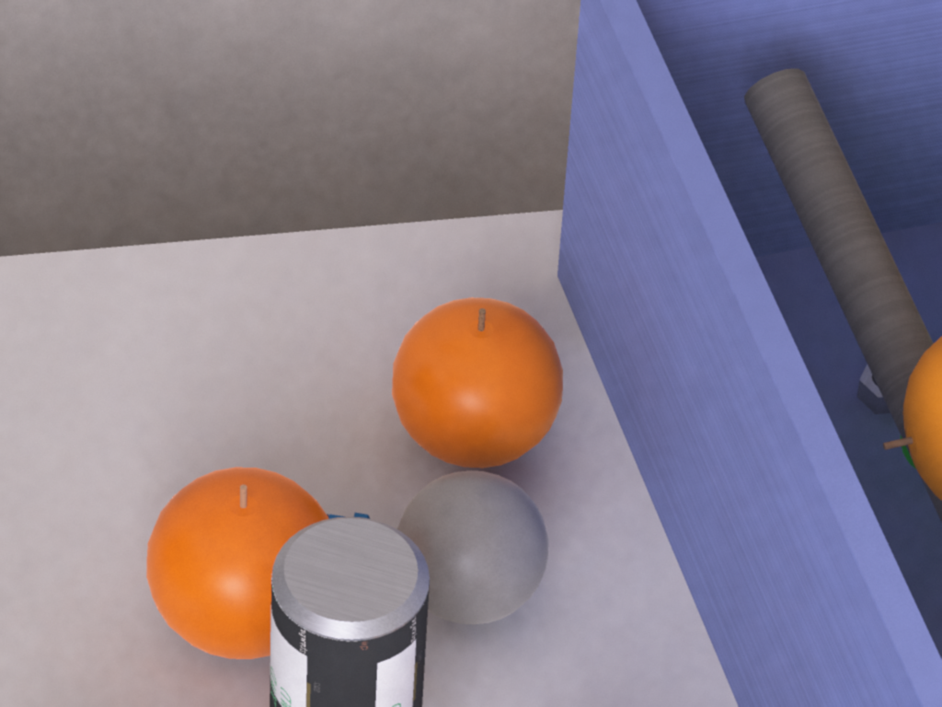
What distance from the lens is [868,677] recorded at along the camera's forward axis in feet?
4.669

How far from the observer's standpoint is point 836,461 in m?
1.441

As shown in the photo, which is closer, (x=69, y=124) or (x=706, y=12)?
(x=706, y=12)

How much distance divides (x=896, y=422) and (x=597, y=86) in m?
0.172

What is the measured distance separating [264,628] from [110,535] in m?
0.101

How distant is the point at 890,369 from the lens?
1562 millimetres

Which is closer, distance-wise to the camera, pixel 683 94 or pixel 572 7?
pixel 683 94

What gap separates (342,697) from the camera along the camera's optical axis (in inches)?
57.29

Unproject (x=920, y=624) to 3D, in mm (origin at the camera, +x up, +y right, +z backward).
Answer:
(-88, 145, -1395)

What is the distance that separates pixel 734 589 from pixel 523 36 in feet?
1.639

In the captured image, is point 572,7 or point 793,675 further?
point 572,7

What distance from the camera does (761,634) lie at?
1.537 m

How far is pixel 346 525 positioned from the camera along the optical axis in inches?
57.47

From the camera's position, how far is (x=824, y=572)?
4.755ft

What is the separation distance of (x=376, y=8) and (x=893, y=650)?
2.150 ft

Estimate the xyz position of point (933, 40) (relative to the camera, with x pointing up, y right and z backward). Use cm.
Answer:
(12.1, 17.9, -167.0)

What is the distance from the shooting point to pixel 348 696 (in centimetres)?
145.5
